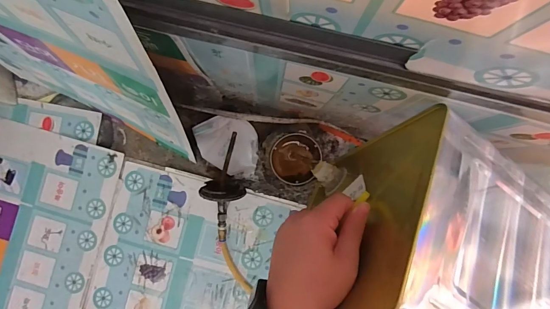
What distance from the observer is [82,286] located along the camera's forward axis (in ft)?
2.118

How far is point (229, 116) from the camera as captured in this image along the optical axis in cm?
60.6

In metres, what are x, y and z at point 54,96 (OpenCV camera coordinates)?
(-0.441, -0.116, 0.660)

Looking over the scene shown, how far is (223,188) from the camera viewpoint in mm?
589

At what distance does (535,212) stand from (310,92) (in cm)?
28.2

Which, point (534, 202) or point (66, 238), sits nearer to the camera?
point (534, 202)

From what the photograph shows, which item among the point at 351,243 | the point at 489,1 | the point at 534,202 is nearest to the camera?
the point at 489,1

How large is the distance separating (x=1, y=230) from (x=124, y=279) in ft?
0.887

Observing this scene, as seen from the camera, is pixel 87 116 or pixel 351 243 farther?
pixel 87 116

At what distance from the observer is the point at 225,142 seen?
2.021 feet

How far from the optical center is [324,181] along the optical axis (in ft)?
1.541

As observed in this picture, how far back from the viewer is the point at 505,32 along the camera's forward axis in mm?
194

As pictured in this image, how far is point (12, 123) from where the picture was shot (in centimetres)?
66.0

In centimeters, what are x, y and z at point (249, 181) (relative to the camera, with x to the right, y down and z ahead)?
(-4.9, 5.1, 63.5)

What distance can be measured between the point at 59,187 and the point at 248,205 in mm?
375

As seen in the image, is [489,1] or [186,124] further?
[186,124]

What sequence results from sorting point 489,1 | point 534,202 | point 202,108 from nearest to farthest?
point 489,1 < point 534,202 < point 202,108

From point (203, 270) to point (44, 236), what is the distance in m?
0.321

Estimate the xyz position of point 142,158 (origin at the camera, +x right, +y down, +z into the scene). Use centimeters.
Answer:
(-26.0, 0.7, 64.9)

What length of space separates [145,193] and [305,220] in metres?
0.438

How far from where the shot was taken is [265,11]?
0.248 meters

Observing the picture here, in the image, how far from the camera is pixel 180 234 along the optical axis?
64.0 cm

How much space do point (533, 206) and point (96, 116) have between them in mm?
700
